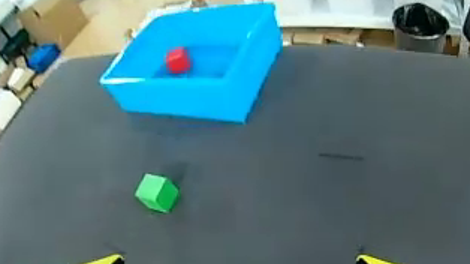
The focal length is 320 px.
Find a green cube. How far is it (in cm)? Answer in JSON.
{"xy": [156, 191], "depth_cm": 32.0}
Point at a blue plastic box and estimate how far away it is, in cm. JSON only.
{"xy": [232, 41], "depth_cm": 47.9}
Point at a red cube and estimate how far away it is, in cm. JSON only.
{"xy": [178, 62], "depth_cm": 46.5}
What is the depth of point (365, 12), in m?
1.367
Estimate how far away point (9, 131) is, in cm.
59.9
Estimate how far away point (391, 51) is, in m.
0.382
